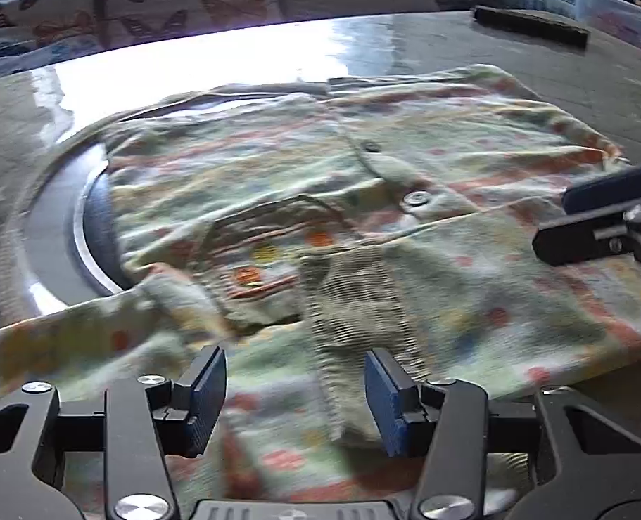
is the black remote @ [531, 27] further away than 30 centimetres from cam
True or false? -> true
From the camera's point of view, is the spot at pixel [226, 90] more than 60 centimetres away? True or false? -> false
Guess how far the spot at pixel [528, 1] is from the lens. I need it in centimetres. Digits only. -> 177.4
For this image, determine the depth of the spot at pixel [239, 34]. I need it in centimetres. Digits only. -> 55.1
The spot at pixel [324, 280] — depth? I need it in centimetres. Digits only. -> 22.0
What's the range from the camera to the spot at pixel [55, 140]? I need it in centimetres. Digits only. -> 35.0
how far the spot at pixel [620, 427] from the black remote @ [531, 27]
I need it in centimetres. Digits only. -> 66.4
